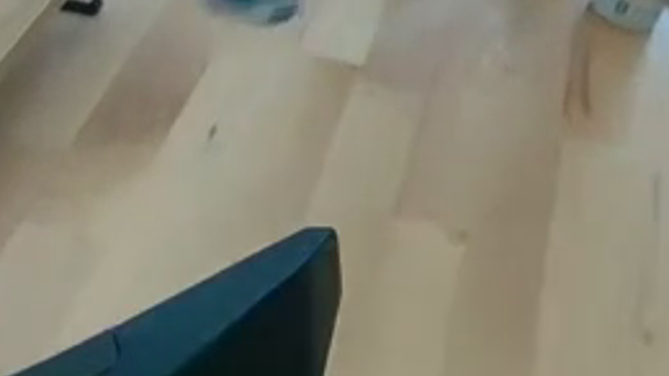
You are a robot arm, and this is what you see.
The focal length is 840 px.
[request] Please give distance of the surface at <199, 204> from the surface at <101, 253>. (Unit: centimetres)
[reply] Roughly 6 cm.
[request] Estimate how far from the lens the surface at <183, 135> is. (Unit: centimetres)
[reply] Roughly 53 cm.
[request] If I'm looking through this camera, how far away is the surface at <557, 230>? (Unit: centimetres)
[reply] Roughly 50 cm.
